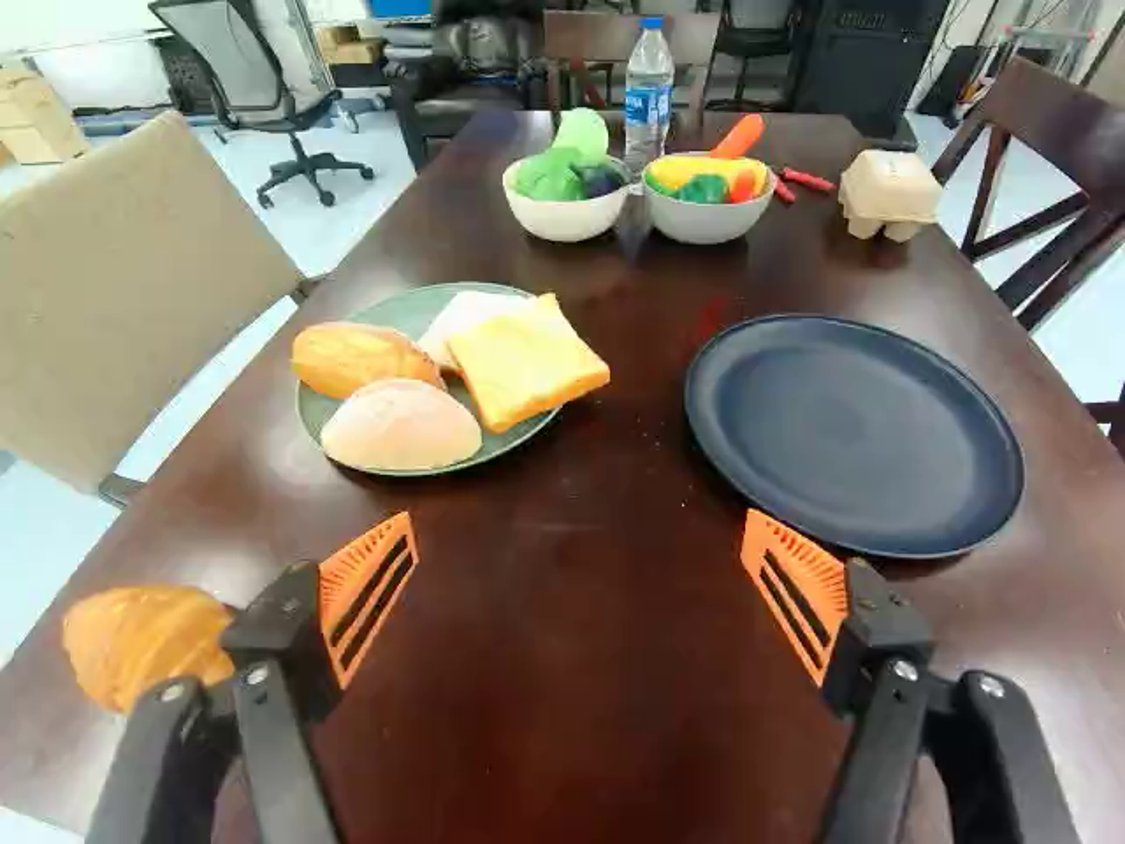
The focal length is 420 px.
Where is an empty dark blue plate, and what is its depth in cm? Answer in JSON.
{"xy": [855, 433], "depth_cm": 34.5}
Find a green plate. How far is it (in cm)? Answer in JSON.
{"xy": [422, 310], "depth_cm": 45.5}
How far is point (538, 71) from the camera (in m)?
2.058
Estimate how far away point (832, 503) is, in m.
0.304
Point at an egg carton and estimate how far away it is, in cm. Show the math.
Position in the image: (890, 190)
Endpoints: (885, 236), (895, 152)
Size in the image = √((895 − 885)² + (236 − 152)²) = 85 px
Actual size ≈ 10.9 cm
Depth = focal length × actual size / size in the image = 420 × 10.9 / 85 = 53.9 cm
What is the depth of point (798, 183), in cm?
66.6
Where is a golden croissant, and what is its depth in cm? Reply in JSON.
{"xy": [148, 644], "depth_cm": 21.8}
